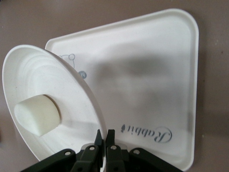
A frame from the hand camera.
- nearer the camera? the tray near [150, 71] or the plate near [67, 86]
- the plate
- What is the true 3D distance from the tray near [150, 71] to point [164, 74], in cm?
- 2.1 centimeters
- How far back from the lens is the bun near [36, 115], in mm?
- 172 millimeters
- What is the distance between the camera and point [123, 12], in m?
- 0.209 meters
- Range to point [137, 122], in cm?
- 22.9 centimeters
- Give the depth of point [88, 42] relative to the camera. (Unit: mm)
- 249 millimeters
